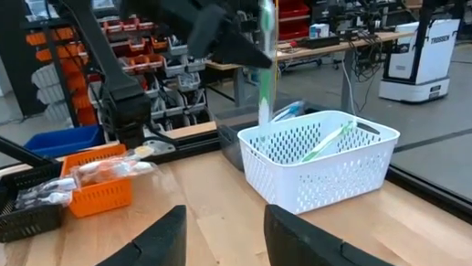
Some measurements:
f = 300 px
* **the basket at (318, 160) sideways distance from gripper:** 5.5 in to the right
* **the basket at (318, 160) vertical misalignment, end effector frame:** 2.6 in down
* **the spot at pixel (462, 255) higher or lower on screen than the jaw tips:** lower
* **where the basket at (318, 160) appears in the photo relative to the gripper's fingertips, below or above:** above
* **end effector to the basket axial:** 9.6 in
